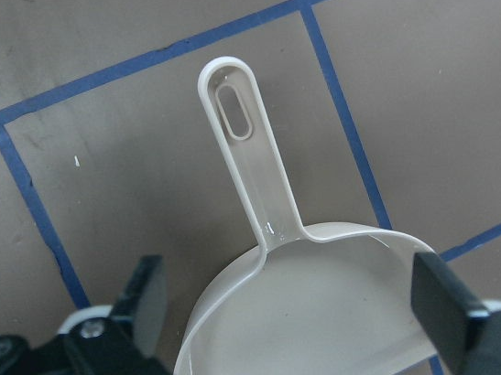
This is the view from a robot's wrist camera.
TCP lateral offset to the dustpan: right 3 centimetres
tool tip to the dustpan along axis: 16 centimetres
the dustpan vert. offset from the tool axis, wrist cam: down 11 centimetres
